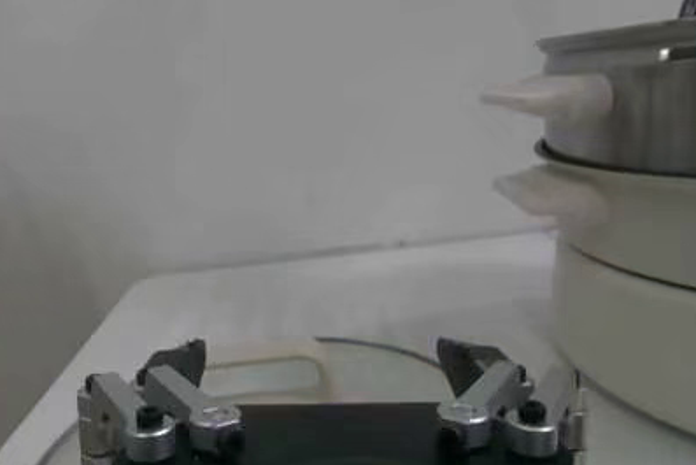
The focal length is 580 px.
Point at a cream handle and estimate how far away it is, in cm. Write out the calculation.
Location: (570, 97)
Edge pixels: (482, 97), (612, 97)
Apparent size = 612 - 482 = 130 px
Physical size ≈ 7.5 cm
Depth = focal length × physical size / apparent size = 580 × 7.5 / 130 = 33.5 cm
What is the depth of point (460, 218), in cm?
69.7
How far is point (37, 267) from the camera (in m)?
0.718
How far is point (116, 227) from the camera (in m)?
0.705
